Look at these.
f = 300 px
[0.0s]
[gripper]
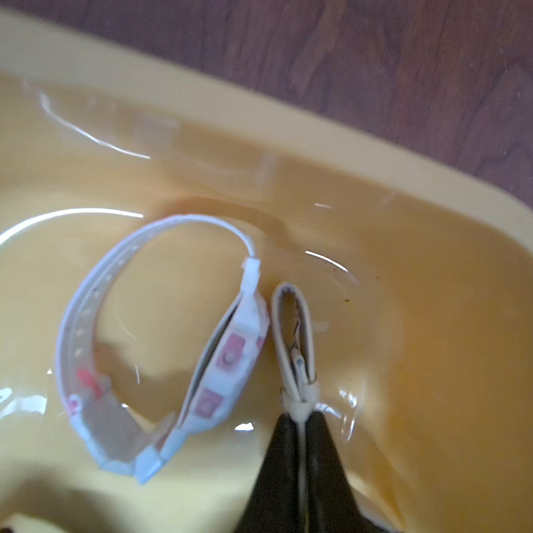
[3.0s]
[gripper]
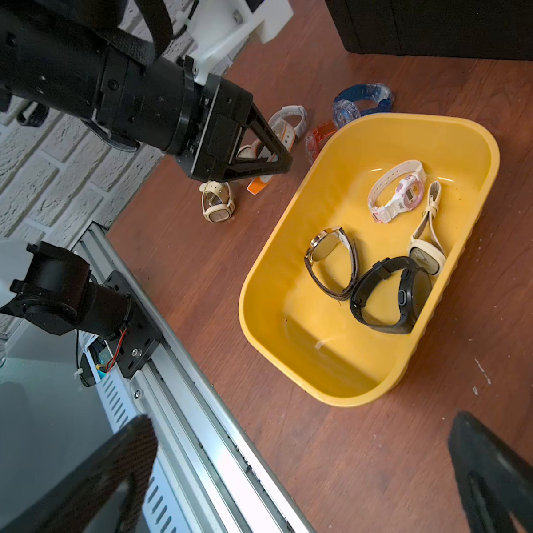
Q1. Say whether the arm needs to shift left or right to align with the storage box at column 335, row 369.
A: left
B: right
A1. B

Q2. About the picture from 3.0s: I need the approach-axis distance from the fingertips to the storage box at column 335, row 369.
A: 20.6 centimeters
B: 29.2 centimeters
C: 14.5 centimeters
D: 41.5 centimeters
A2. C

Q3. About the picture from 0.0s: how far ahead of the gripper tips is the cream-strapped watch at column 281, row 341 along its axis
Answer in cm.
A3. 1.7 centimeters

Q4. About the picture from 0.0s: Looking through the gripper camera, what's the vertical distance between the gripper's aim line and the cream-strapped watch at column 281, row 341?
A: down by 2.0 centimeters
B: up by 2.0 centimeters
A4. B

